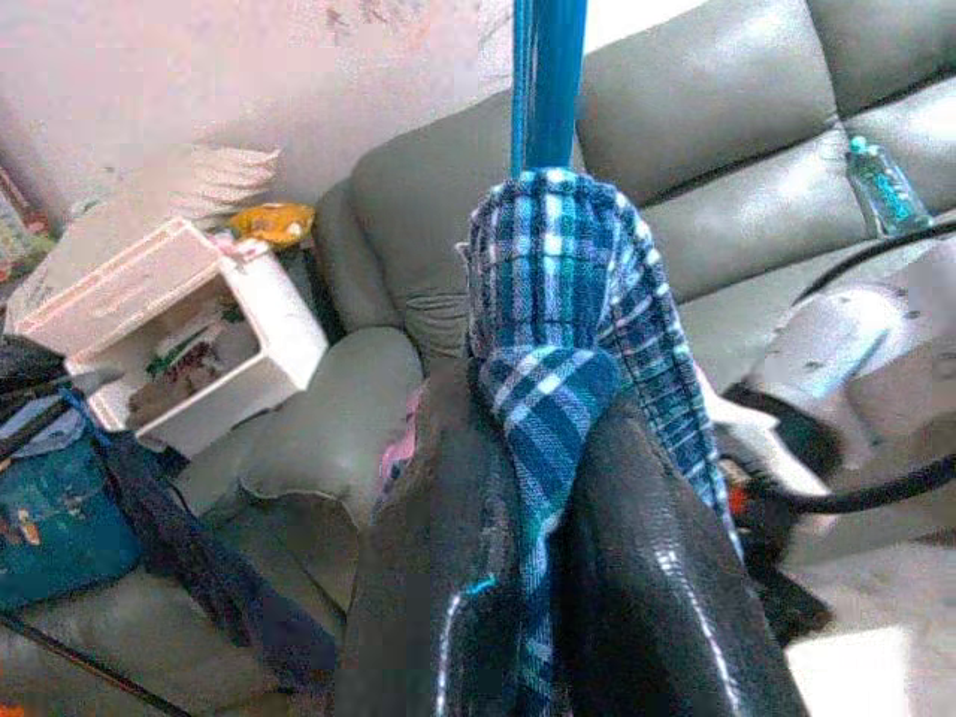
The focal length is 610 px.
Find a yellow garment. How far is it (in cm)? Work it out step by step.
Position in the image: (284, 230)
Edges: (229, 226), (311, 226)
Size in the image = 311 - 229 = 82 px
Physical size ≈ 18.2 cm
Distance = focal length * physical size / size in the image = 610 * 18.2 / 82 = 135.4 cm
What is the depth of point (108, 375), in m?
0.881
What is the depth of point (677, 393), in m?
0.117
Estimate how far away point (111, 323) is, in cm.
108.4
